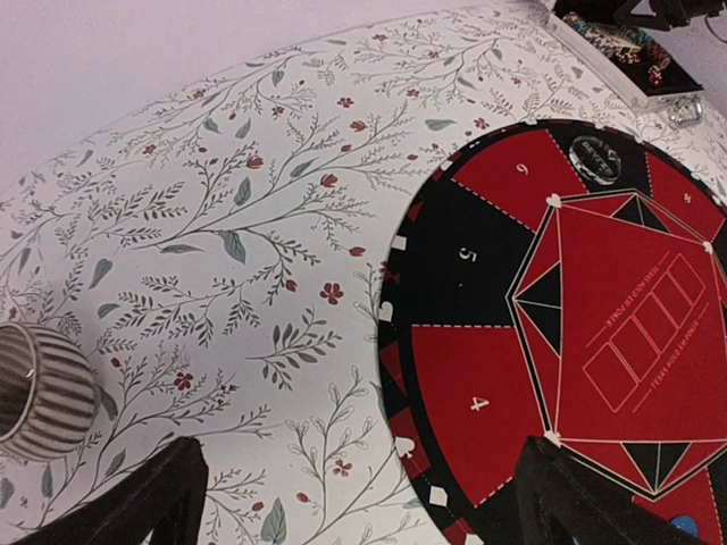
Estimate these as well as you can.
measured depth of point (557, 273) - 28.8 cm
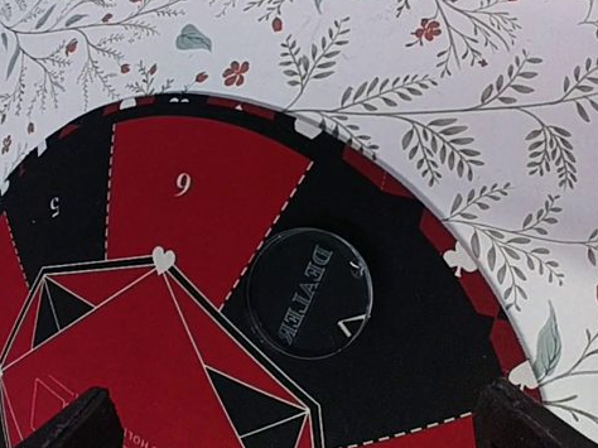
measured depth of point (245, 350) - 20.6 cm
